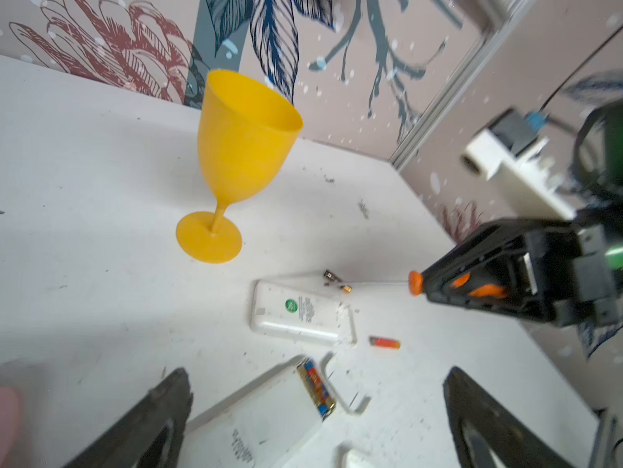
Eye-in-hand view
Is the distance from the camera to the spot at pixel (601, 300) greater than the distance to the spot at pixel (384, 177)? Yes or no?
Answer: No
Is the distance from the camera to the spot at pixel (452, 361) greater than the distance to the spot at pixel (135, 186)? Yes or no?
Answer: Yes
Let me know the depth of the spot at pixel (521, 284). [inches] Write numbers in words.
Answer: Eight inches
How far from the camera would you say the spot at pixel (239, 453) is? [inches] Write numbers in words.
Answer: Eight inches
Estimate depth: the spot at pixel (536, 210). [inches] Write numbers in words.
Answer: Eight inches
